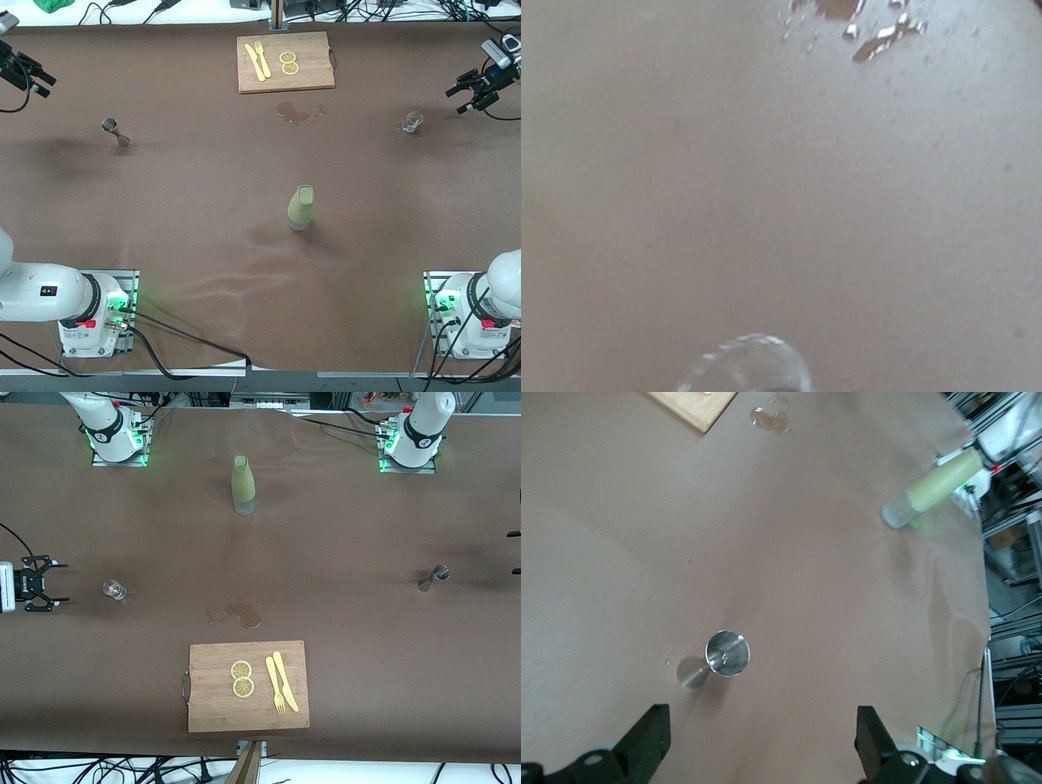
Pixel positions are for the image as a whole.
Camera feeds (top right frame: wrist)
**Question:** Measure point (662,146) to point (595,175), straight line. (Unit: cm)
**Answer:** about 4.9cm

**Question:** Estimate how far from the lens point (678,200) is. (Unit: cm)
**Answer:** about 43.5cm

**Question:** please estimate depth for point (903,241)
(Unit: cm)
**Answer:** about 35.0cm

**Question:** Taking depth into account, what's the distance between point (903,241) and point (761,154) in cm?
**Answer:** about 12.1cm

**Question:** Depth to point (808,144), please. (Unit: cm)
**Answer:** about 43.0cm

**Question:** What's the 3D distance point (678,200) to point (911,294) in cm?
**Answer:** about 16.4cm

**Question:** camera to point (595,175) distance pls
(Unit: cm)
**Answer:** about 48.7cm

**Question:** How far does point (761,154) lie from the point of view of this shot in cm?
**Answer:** about 44.0cm

